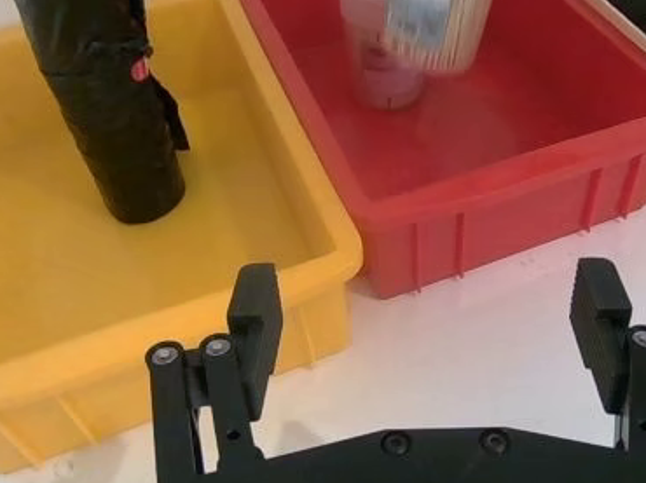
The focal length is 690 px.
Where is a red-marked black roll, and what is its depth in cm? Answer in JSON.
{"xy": [95, 68], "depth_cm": 30.8}
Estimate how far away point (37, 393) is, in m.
0.239
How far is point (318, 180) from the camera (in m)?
0.300
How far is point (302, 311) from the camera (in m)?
0.282
